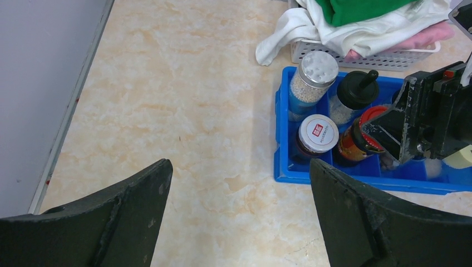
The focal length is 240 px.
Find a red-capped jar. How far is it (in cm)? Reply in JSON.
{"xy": [358, 147], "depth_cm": 36.8}
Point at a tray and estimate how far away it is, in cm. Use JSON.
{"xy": [451, 180], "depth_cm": 41.4}
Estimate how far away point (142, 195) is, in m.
0.10
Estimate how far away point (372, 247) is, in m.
0.08
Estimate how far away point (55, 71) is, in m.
0.47
